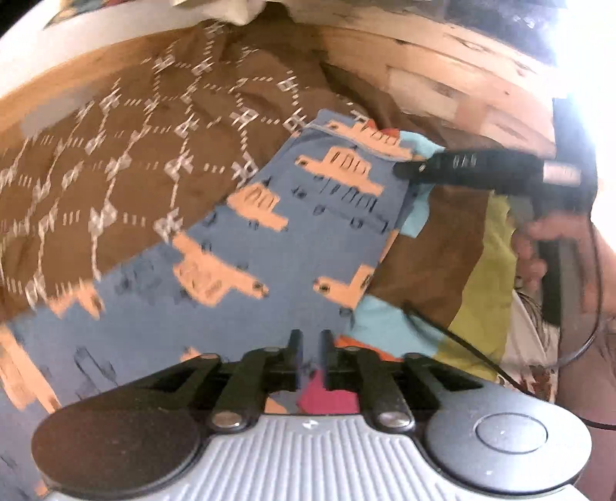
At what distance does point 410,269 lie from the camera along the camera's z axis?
0.243m

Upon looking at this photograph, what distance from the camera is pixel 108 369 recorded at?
156 millimetres

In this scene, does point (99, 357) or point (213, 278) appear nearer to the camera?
point (99, 357)

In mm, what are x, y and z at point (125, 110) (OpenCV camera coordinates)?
(-261, -218, 294)

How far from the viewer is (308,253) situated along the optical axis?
249 millimetres

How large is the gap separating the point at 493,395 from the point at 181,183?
28.9 cm

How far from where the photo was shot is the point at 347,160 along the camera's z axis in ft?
0.949

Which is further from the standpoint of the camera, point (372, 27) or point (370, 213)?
point (372, 27)

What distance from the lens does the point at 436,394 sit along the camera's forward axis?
6.7 cm

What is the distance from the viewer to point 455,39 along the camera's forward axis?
31.5cm

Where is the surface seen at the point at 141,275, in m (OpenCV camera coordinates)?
(-0.136, 0.008, 0.199)

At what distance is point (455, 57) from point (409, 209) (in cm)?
32.1

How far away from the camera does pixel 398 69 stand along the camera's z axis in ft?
1.314

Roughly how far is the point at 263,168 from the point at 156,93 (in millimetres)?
226

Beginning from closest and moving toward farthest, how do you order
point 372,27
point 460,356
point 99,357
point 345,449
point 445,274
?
point 345,449 < point 99,357 < point 460,356 < point 445,274 < point 372,27

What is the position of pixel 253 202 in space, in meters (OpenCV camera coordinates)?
(-0.057, -0.063, 0.273)

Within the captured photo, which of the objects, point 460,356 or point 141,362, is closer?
point 141,362

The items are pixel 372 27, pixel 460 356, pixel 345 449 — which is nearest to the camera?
pixel 345 449

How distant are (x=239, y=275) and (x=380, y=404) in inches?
7.28

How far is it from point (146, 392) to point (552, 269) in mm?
253

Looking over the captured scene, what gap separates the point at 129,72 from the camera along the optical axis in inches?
11.21

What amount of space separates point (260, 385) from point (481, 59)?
52.8cm

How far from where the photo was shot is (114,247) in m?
0.204
